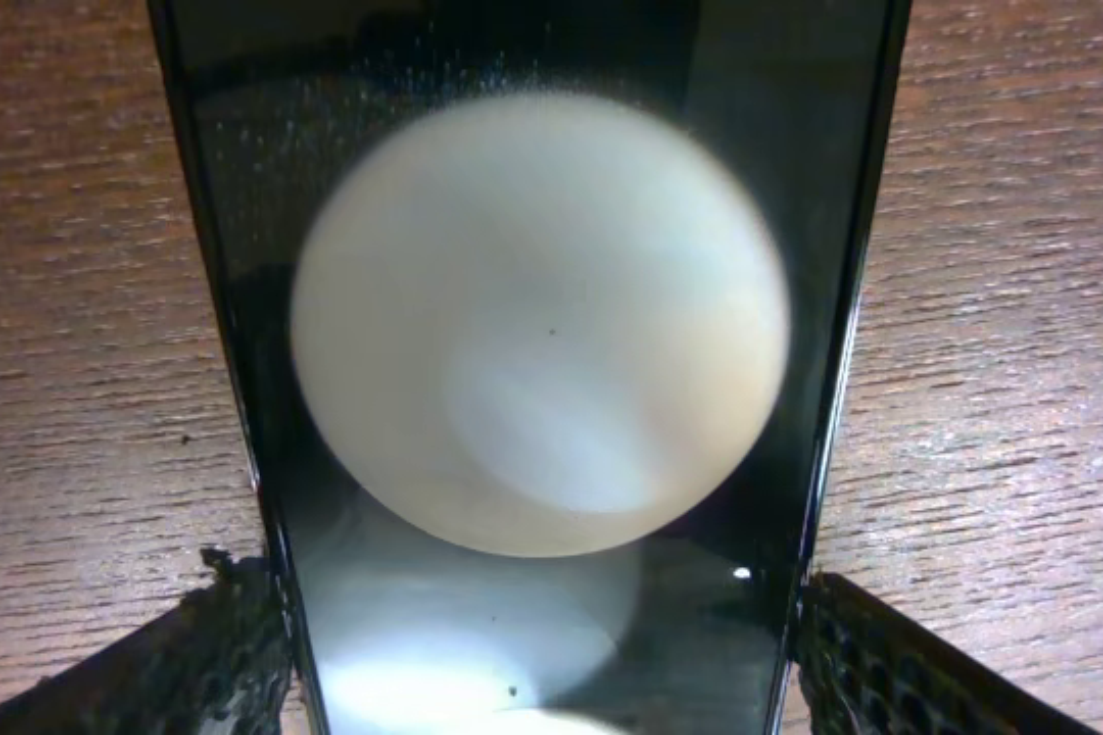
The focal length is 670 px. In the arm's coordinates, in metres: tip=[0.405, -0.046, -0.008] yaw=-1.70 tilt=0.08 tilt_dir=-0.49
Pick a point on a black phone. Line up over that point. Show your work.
Black phone: pixel (628, 635)
Where the gripper would land: (552, 602)
Offset right in the picture ≈ 0.012 m
Offset up in the picture ≈ -0.007 m
Picture right, in the arm's axes = (cos(yaw), sin(yaw)) = (cos(-1.70), sin(-1.70)) = (-0.129, -0.992)
Picture up, in the arm's axes = (-sin(yaw), cos(yaw)) = (0.992, -0.129)
Move = offset right × picture right + offset up × picture up = 0.012 × (-0.129, -0.992) + (-0.007) × (0.992, -0.129) = (-0.008, -0.011) m
Target = tip + move = (0.405, -0.046) + (-0.008, -0.011) = (0.397, -0.057) m
Distance to move = √((-0.008)² + (-0.011)²) = 0.014 m
Lined up before moving (within 0.02 m)? 0.014 < 0.02, so yes
